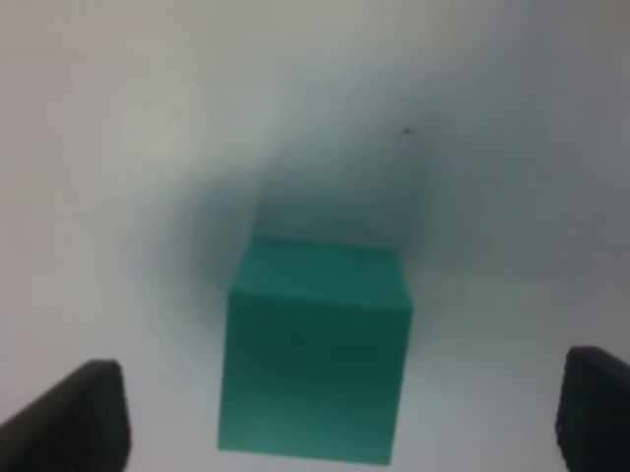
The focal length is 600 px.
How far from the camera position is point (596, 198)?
0.501 feet

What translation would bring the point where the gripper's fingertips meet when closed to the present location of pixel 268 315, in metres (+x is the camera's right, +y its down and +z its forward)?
(-0.012, -0.014, 0.001)

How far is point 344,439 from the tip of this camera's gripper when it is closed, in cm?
1.4

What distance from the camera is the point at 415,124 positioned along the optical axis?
0.487 feet

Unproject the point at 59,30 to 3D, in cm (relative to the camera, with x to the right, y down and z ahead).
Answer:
(-6.1, -4.9, 14.3)

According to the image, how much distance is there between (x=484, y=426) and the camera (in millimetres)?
167

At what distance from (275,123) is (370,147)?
0.96 inches

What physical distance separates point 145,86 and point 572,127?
0.343 ft

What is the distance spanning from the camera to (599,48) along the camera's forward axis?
0.145 m

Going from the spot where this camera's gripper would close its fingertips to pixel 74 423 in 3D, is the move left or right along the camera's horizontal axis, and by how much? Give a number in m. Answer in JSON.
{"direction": "left", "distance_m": 0.042}

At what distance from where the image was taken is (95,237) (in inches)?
6.06

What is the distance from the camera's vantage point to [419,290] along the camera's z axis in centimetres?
15.8

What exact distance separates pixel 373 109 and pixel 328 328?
57 millimetres

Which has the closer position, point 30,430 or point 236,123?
point 30,430

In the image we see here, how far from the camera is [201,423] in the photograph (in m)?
0.166

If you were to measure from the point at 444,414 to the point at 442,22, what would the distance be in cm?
10.3

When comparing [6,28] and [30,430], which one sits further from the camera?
[6,28]

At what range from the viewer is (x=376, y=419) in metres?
0.125

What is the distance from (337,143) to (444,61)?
3.2cm

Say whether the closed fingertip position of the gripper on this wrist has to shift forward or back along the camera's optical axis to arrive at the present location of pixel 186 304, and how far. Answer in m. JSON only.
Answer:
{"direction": "forward", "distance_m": 0.038}

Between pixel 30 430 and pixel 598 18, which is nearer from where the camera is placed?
pixel 30 430

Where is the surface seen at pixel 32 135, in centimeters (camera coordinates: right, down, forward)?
(-6.9, -2.5, 14.8)

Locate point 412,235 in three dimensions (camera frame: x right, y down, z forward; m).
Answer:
(0.025, 0.000, 0.155)

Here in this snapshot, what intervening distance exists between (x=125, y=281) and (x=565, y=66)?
122mm

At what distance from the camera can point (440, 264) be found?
157mm
